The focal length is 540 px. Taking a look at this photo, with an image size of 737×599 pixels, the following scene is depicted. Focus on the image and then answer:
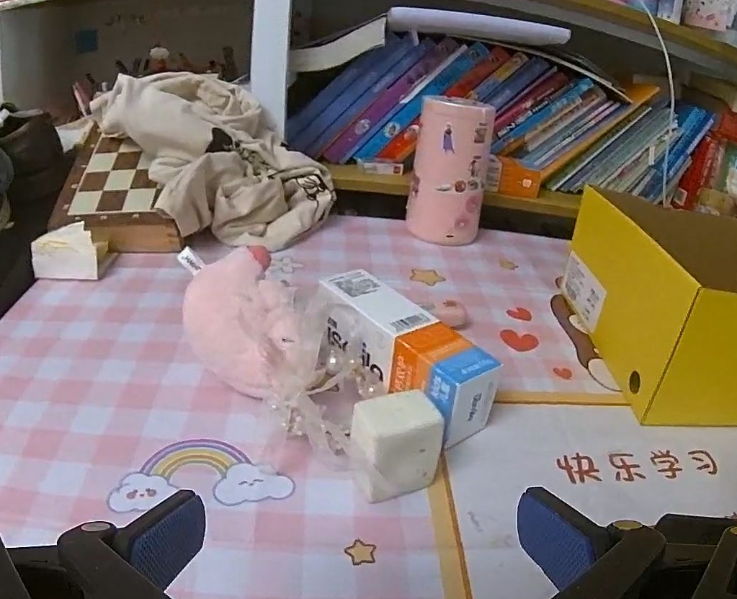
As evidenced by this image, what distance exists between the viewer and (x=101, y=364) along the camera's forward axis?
1.196 feet

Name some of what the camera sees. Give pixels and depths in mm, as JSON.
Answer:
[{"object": "white foam-like cube", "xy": [398, 442], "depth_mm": 265}, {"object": "pink plush toy", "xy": [240, 330], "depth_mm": 324}]

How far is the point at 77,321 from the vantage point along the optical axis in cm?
41.2

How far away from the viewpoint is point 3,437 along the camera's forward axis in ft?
0.94

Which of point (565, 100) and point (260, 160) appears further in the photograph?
point (565, 100)

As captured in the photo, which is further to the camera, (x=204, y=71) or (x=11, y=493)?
(x=204, y=71)

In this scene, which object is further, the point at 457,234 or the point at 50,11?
the point at 50,11

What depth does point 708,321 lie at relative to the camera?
0.31 metres

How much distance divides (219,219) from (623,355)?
411 millimetres

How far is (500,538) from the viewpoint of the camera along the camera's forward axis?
0.27 m

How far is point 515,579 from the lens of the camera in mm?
241

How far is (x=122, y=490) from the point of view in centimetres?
26.7

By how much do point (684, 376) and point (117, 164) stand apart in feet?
1.91

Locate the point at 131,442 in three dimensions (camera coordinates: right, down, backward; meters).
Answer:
(-0.147, 0.085, -0.301)

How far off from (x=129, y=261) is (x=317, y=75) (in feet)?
1.17

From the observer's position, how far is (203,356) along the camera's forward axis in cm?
34.1

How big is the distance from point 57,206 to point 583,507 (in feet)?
1.83

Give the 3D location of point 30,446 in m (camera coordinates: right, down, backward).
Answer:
(-0.216, 0.087, -0.285)
